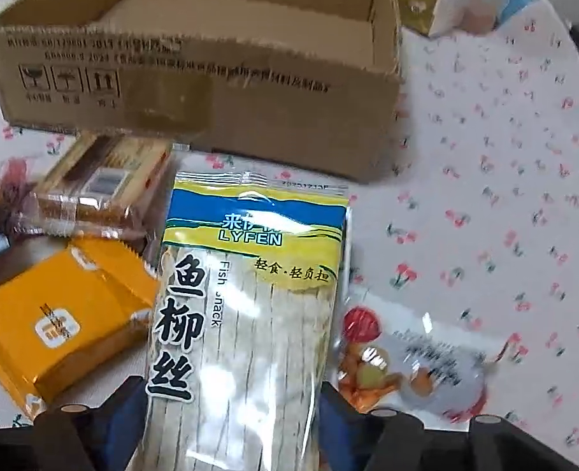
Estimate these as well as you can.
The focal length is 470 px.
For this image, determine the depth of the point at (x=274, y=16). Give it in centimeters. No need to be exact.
42 cm.
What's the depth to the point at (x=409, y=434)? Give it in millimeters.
84 mm.
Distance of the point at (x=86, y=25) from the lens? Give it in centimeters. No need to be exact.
36 cm.
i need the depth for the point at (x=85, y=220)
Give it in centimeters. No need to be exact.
21 cm.
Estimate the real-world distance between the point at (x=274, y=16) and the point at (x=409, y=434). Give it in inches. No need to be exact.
16 in.
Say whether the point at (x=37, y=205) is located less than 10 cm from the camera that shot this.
No.
